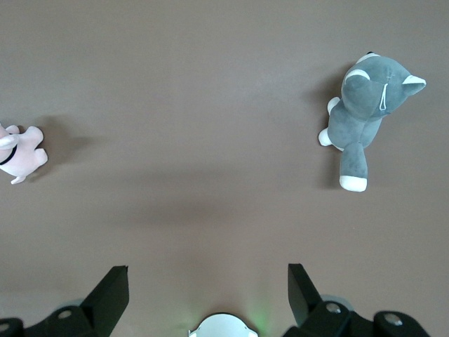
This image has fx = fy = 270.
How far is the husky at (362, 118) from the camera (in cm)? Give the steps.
Physical span ≈ 19.8 cm
Edges: (341, 156), (396, 61)
Apparent span = √((396 − 341)² + (156 − 61)²) = 110 px
Distance from the camera = focal length × physical span ÷ apparent span = 270 × 19.8 ÷ 110 = 48.6 cm
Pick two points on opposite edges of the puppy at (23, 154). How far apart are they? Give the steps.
Physical span ≈ 11.9 cm
Edges: (23, 132), (23, 180)
Apparent span = 180 − 132 = 48 px
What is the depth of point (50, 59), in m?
0.631
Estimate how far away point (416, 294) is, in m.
0.703
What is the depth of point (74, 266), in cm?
72.8
